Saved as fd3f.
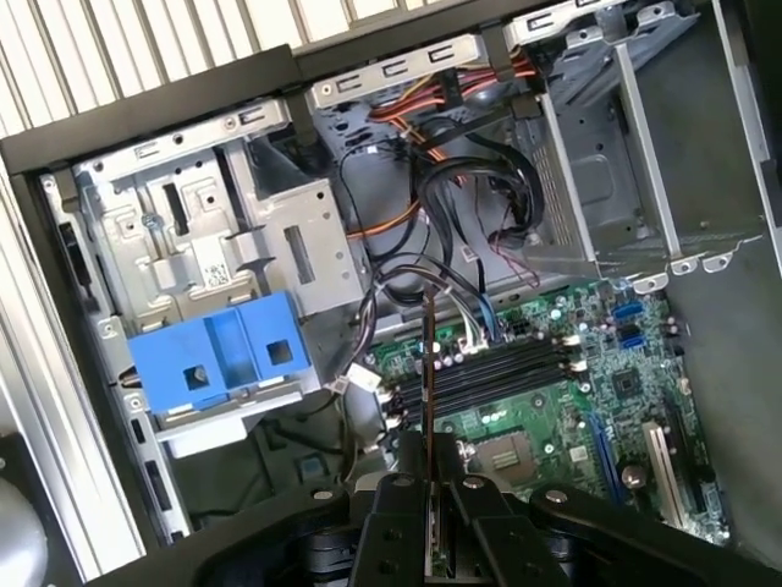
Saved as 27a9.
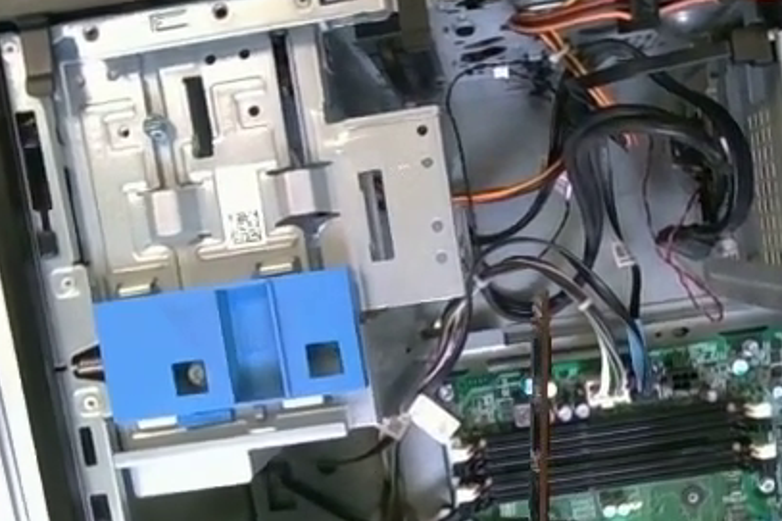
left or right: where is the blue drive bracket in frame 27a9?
Left.
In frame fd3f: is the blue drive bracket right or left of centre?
Left.
